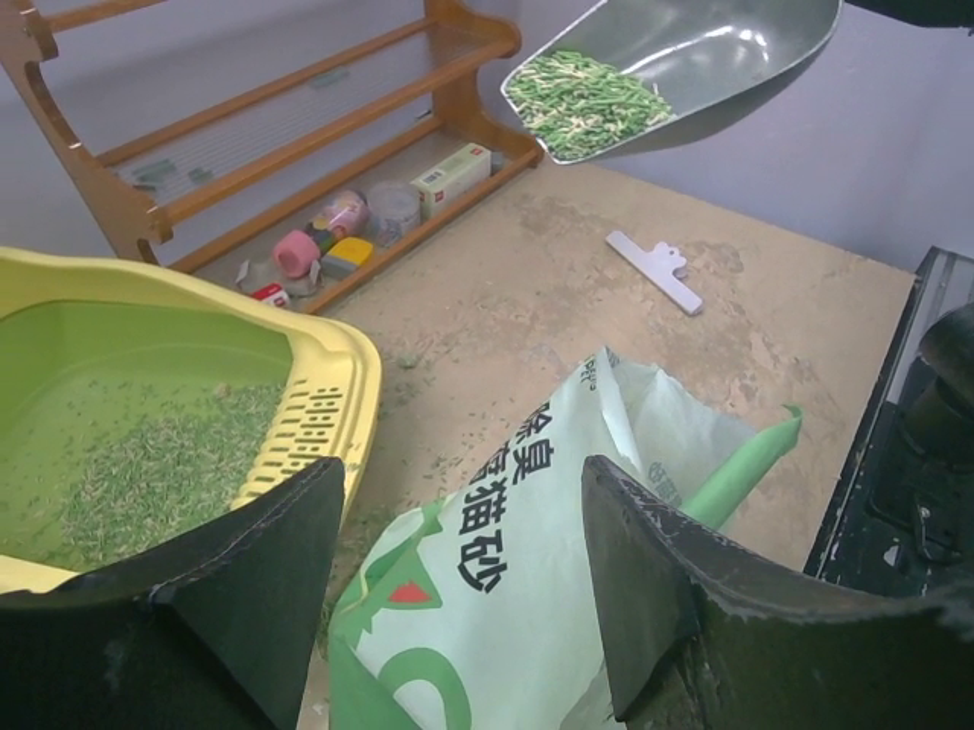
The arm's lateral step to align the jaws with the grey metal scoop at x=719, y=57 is 109 mm to the right.
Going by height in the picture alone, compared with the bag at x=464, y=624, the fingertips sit higher.
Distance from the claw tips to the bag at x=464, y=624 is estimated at 141 mm.
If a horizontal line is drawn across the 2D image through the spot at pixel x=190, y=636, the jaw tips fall above it.
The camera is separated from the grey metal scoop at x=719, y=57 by 261 mm.
